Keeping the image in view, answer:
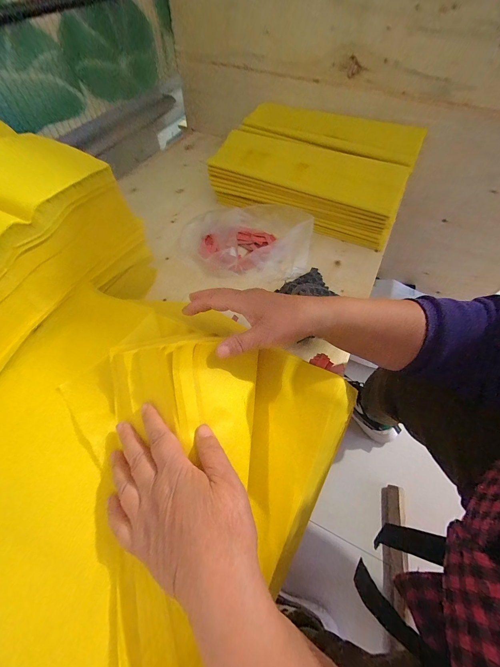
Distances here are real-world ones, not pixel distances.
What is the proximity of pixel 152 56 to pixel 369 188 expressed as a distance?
1.985ft

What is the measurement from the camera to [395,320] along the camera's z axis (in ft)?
0.883

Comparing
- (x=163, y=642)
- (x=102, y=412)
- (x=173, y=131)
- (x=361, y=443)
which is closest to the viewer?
(x=163, y=642)

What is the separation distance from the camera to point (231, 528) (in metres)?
0.173

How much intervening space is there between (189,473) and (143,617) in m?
0.110

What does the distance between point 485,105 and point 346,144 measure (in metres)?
0.271

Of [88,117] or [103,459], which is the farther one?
[88,117]

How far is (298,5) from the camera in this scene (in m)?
0.510

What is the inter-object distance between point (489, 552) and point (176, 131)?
107.7 cm

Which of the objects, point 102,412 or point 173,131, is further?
point 173,131

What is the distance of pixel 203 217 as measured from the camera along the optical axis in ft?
1.481

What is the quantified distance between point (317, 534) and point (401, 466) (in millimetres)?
276

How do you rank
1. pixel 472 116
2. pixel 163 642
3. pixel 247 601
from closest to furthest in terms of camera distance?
1. pixel 247 601
2. pixel 163 642
3. pixel 472 116

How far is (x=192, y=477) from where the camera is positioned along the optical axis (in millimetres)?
193

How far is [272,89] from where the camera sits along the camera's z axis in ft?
2.102

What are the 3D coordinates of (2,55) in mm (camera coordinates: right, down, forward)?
(-372, -416, 389)

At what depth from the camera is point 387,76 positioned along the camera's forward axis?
1.703 feet

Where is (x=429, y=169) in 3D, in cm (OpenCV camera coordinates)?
(40.5, -36.9, 58.6)

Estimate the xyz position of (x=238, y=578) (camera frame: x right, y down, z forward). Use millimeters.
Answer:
(-7, 151, 160)

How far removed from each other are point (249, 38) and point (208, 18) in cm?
11.6

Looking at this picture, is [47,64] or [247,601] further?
[47,64]

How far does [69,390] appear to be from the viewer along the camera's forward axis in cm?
27.8

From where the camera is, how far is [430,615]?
24.9 centimetres
